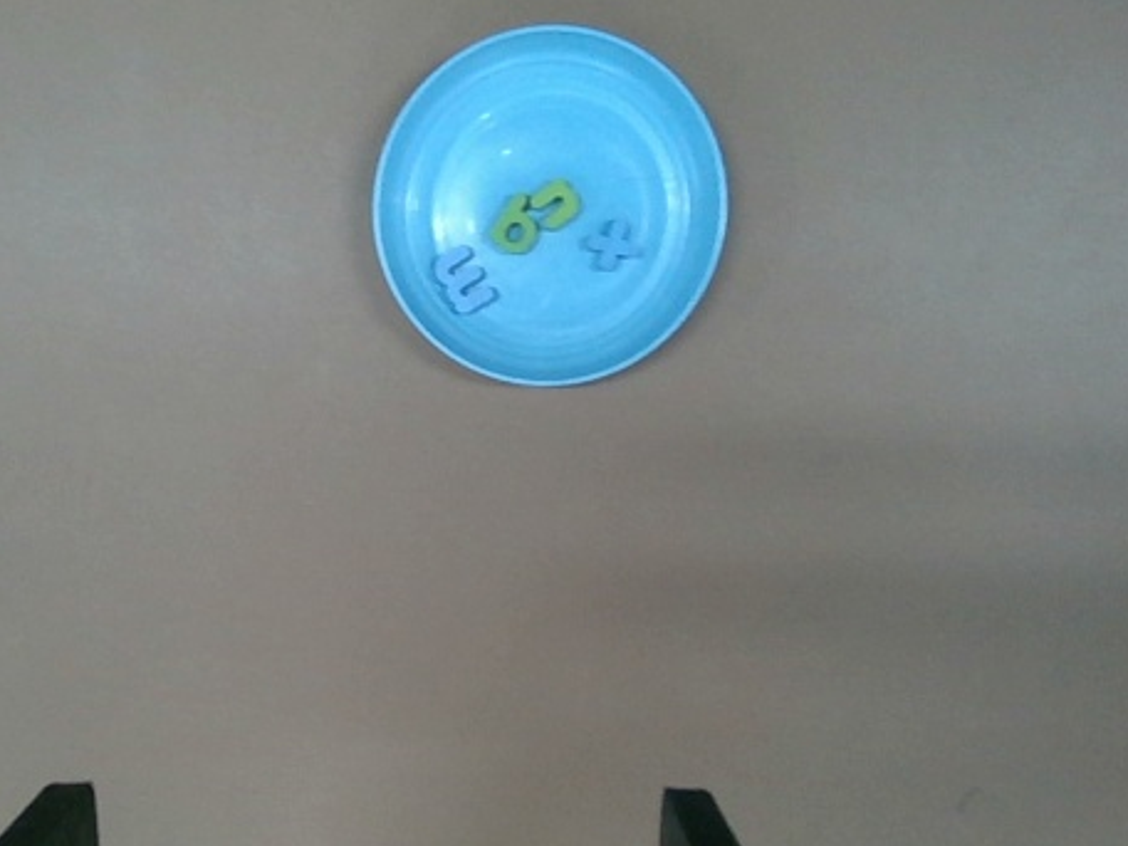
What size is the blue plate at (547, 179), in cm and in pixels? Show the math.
Actual size ≈ 19.9 cm
Edges: (550, 25), (550, 384)
Size in pixels = 384 − 25 = 359 px
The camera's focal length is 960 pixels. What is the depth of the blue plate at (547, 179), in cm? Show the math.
Distance from the camera = focal length × actual size ÷ size in pixels = 960 × 19.9 ÷ 359 = 53.2 cm
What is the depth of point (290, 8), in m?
0.557
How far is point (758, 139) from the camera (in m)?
0.556
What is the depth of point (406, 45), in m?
0.558
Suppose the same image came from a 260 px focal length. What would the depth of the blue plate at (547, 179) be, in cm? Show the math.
Distance from the camera = focal length × actual size ÷ size in pixels = 260 × 19.9 ÷ 359 = 14.4 cm
